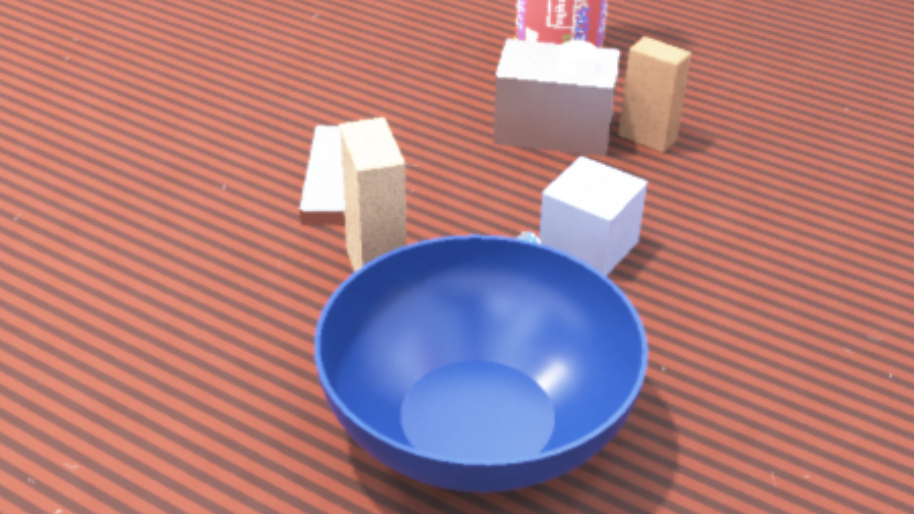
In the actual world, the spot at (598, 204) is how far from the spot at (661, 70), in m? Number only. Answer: 0.111
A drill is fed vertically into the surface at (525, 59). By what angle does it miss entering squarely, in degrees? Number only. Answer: 0
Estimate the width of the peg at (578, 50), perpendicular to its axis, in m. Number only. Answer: 0.020
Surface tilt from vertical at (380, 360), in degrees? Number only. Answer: 50
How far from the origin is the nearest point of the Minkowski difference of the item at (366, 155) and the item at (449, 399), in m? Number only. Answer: 0.024
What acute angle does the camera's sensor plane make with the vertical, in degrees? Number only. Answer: 39
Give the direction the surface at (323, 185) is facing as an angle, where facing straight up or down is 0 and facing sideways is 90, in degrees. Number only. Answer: 0
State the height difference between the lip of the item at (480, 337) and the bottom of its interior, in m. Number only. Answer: 0.045
